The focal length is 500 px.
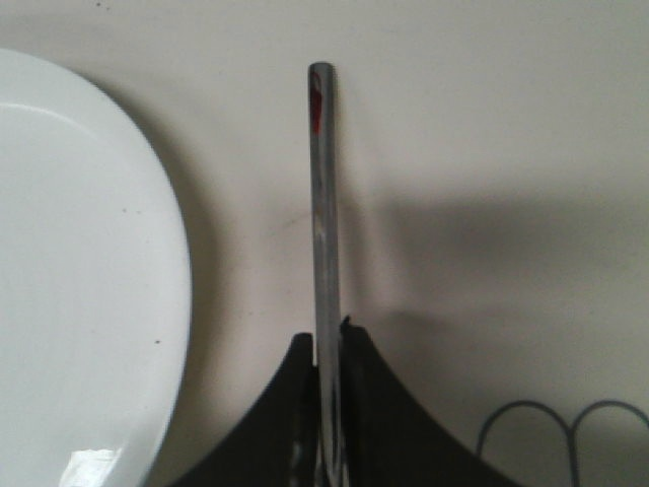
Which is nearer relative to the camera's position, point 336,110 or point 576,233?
point 576,233

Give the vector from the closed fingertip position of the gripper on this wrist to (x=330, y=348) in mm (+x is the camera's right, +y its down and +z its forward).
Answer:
(-1, 1, 23)

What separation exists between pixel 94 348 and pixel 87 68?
0.101 metres

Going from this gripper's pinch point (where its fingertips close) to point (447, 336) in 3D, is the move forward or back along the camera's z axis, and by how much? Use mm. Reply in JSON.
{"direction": "forward", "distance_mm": 28}

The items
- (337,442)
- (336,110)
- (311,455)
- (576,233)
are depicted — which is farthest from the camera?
(336,110)

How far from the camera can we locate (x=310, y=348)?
0.338 feet

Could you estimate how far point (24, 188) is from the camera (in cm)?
17.2

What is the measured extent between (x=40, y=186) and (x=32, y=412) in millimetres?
73

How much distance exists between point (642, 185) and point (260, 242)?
0.118 meters

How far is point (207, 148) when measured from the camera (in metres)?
0.171

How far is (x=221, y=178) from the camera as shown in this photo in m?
0.167

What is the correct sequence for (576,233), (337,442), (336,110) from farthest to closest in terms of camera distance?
1. (336,110)
2. (576,233)
3. (337,442)

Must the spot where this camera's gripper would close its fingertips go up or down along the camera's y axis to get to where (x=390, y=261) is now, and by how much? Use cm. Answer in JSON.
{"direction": "up", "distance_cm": 2.3}

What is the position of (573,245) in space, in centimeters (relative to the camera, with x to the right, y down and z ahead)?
(7.5, 0.4, 14.9)

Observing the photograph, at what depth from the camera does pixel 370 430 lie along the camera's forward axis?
0.245ft

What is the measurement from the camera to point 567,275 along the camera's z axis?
0.481 ft

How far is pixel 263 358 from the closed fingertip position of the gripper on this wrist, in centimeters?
3.9

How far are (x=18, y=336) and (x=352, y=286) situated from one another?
106mm

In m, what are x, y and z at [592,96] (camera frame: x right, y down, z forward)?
(0.087, -0.043, 0.162)

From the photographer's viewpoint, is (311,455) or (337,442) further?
(337,442)

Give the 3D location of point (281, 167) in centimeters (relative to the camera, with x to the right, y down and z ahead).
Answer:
(-1.3, -2.1, 16.6)

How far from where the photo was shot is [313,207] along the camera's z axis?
0.527 ft

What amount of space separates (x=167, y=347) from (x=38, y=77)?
99 mm

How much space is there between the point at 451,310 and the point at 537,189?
0.047 metres

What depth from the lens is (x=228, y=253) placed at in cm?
15.9

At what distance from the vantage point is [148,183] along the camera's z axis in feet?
0.490
